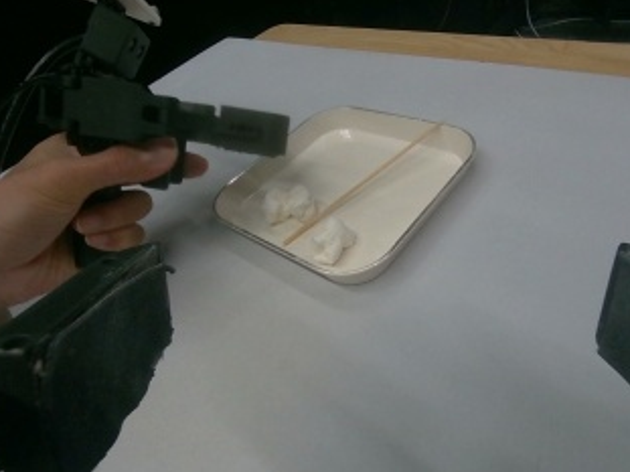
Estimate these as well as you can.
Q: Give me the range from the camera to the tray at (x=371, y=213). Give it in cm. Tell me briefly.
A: It's roughly 29 cm from the lens.
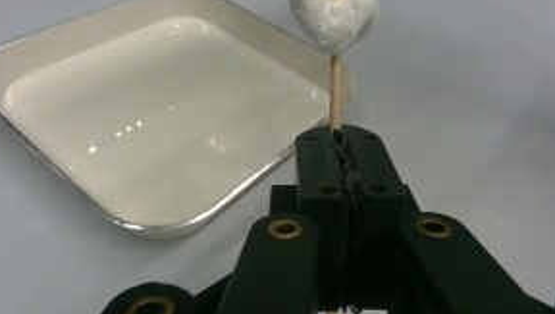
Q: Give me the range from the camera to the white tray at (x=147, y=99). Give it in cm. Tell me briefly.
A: It's roughly 23 cm from the lens.
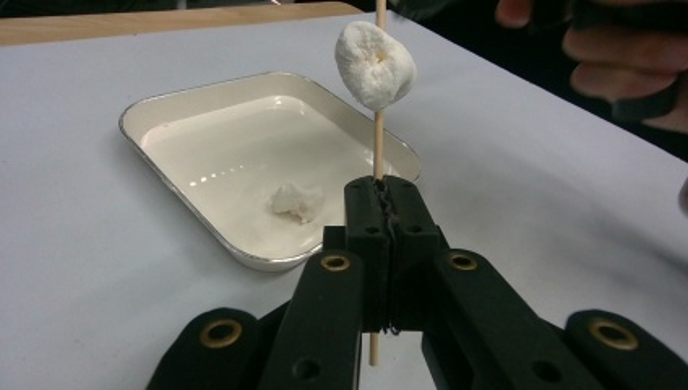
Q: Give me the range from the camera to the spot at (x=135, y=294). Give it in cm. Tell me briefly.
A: It's roughly 15 cm from the lens.
